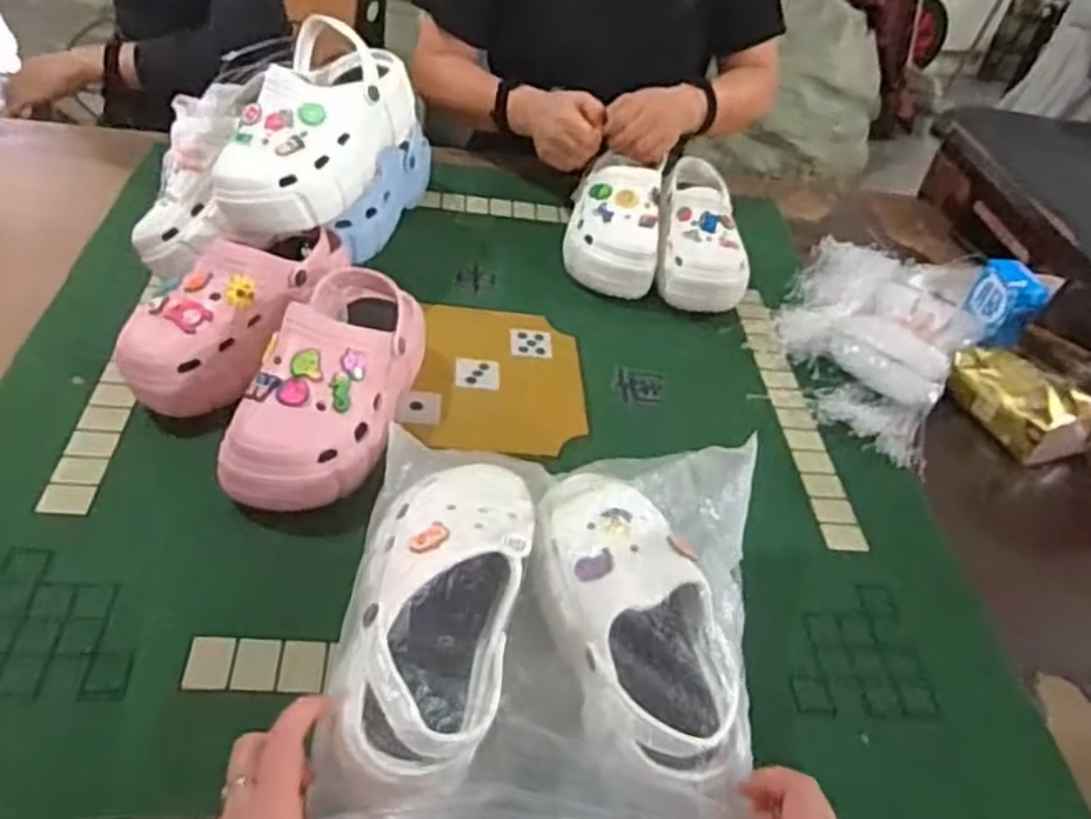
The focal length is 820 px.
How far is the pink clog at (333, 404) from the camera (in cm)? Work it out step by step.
Endpoints: (381, 272), (261, 512)
Actual size ≈ 23.3 cm
Size in the image = √((381 - 261)² + (512 - 272)²) = 268 px
Depth = focal length × actual size / size in the image = 820 × 23.3 / 268 = 71.3 cm
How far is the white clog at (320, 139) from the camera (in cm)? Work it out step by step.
Endpoints: (383, 49), (264, 245)
Actual size ≈ 23.1 cm
Size in the image = √((383 - 264)² + (245 - 49)²) = 229 px
Depth = focal length × actual size / size in the image = 820 × 23.1 / 229 = 82.7 cm
